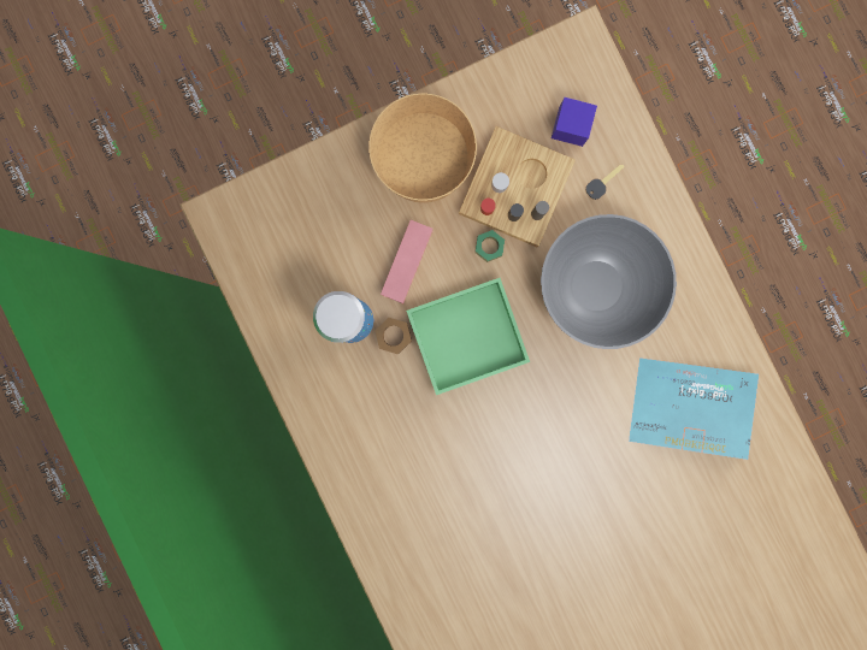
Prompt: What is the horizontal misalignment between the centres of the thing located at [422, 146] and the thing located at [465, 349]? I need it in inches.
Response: Approximately 9 in.

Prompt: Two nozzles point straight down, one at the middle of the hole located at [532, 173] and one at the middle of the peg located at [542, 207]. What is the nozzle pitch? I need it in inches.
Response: Approximately 2 in.

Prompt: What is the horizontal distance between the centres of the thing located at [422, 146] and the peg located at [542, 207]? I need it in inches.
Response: Approximately 6 in.

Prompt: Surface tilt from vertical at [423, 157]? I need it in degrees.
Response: Approximately 90 degrees.

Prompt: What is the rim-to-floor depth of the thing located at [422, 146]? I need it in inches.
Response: Approximately 2 in.

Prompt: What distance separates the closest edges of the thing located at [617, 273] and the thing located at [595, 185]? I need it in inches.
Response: Approximately 2 in.

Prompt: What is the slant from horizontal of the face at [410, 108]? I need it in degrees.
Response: Approximately 81 degrees.

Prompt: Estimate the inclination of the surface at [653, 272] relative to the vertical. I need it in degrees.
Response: Approximately 30 degrees.

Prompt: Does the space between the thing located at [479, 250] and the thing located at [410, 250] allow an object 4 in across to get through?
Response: No.

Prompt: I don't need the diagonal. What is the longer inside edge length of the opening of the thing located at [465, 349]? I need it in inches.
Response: Approximately 4 in.

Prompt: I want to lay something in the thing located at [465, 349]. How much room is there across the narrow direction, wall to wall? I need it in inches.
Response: Approximately 4 in.

